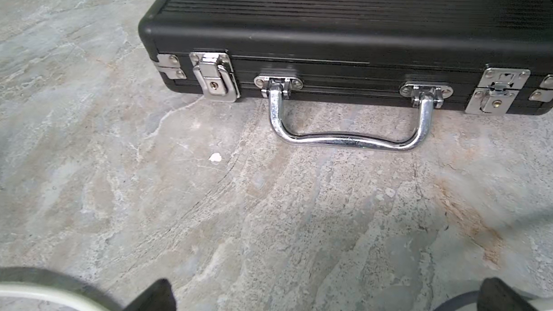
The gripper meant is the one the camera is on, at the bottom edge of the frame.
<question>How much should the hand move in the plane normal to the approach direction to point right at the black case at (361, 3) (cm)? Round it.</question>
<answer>3 cm right / 6 cm up</answer>
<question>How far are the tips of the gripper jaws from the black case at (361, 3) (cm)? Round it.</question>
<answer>19 cm</answer>
